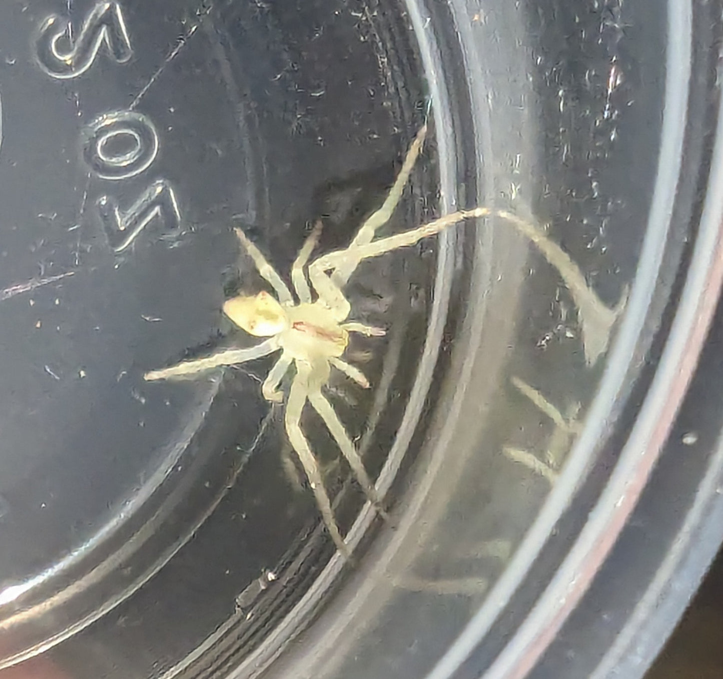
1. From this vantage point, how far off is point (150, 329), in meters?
roughly 0.073 meters
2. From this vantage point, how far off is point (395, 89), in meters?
roughly 0.074 meters
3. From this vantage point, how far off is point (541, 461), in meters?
roughly 0.061 meters
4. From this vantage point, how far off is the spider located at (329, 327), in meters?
roughly 0.075 meters
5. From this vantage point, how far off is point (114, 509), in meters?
roughly 0.074 meters
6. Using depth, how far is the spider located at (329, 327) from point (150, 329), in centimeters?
roughly 0.9 centimeters
